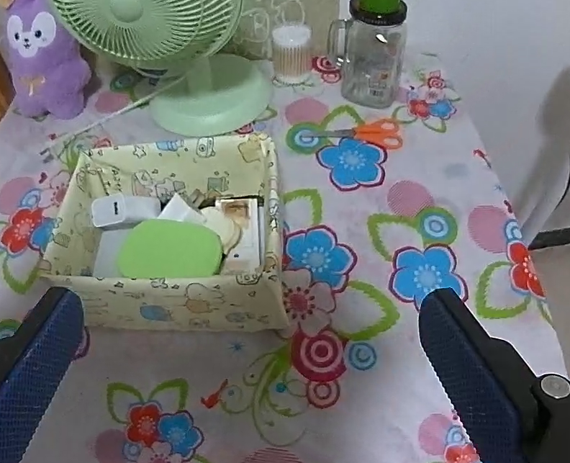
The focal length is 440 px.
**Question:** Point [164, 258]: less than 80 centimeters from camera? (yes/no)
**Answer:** Yes.

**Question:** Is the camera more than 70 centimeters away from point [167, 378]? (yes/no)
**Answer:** No.

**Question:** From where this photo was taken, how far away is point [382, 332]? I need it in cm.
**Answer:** 39.7 centimeters.

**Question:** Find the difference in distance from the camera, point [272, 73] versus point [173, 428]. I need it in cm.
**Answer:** 28.1 centimeters.

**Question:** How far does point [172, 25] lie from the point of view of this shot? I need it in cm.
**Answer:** 38.3 centimeters.

